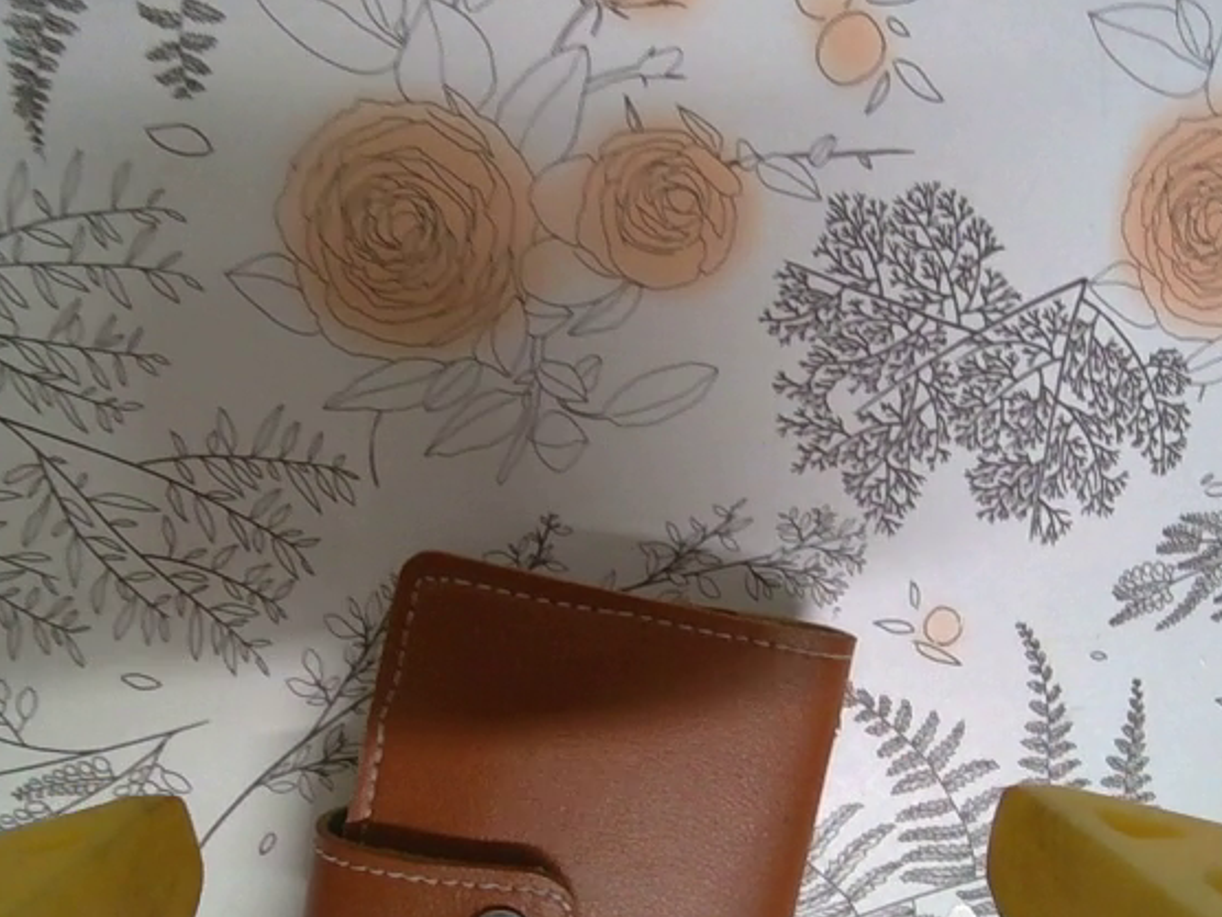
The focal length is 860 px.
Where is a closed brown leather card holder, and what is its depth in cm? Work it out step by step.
Pixel: (603, 735)
Edges: (357, 795), (800, 879)
Apparent span = √((800 − 357)² + (879 − 795)²) = 451 px
Actual span ≈ 7.3 cm
Distance from the camera = focal length × actual span ÷ apparent span = 860 × 7.3 ÷ 451 = 13.9 cm
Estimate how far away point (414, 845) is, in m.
0.126
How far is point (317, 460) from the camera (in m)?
0.137
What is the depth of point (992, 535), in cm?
15.7
